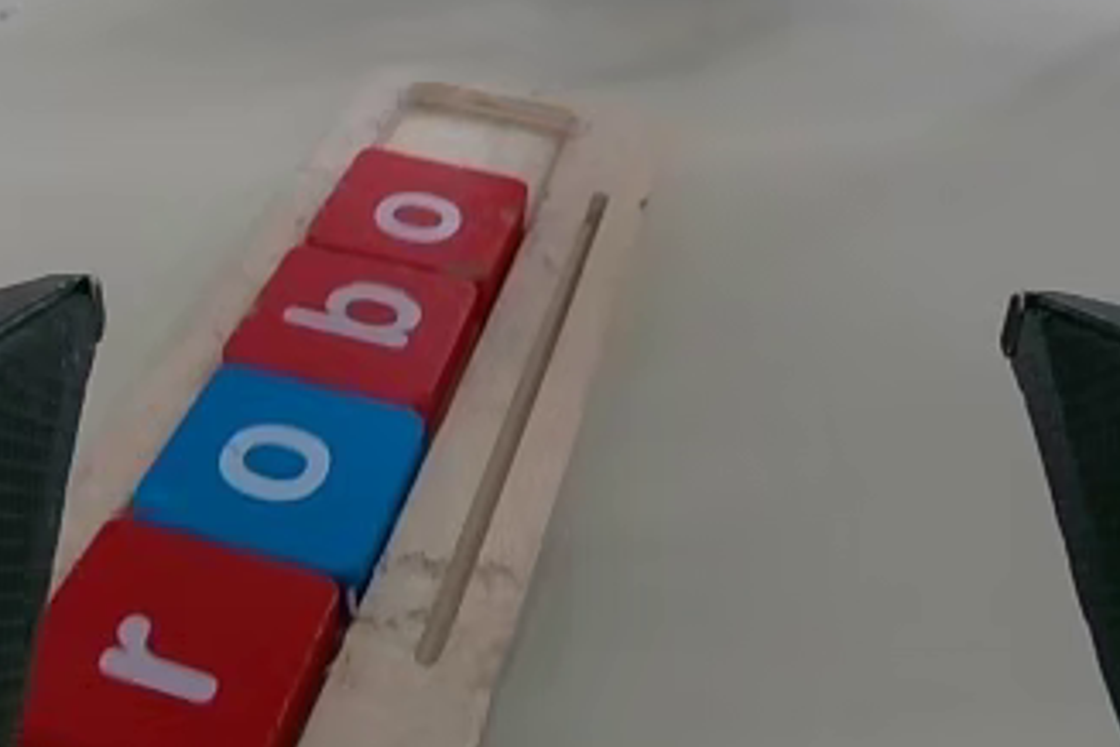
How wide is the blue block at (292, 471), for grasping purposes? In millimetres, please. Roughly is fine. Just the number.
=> 32
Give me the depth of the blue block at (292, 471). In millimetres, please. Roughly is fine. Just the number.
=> 173
